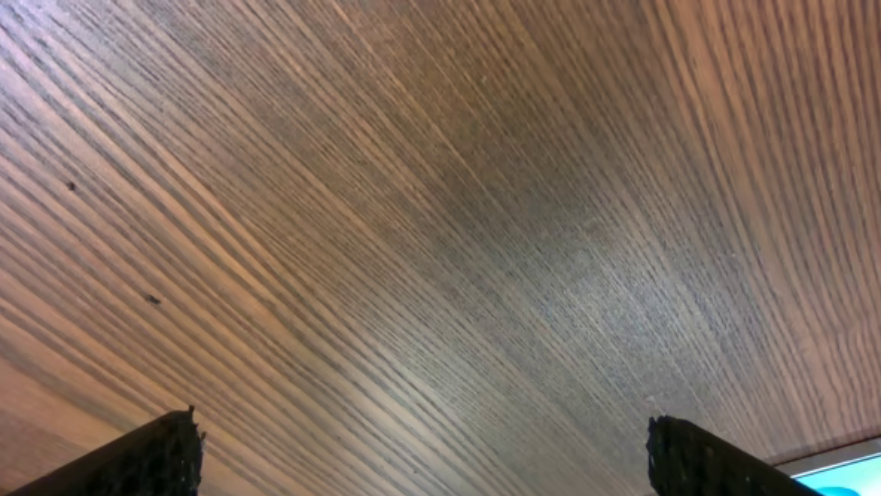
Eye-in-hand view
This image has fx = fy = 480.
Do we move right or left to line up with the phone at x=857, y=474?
right
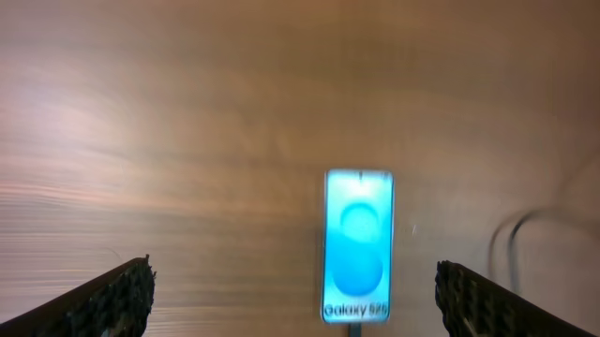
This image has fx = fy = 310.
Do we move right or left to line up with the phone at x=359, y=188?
right
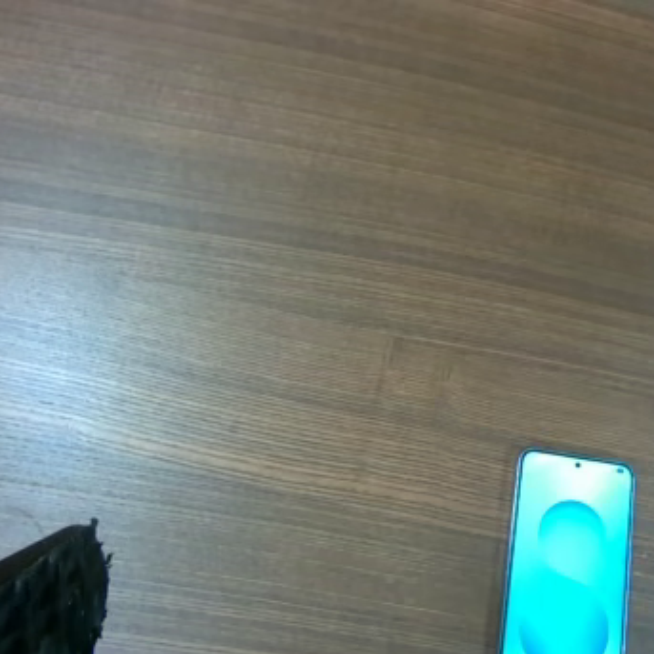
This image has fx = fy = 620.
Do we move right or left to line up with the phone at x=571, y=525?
right
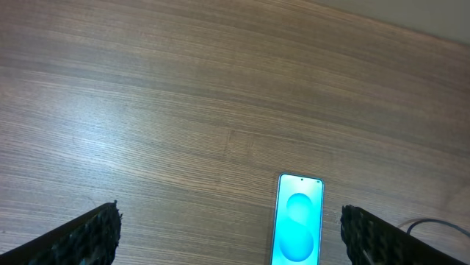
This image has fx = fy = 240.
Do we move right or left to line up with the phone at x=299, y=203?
right
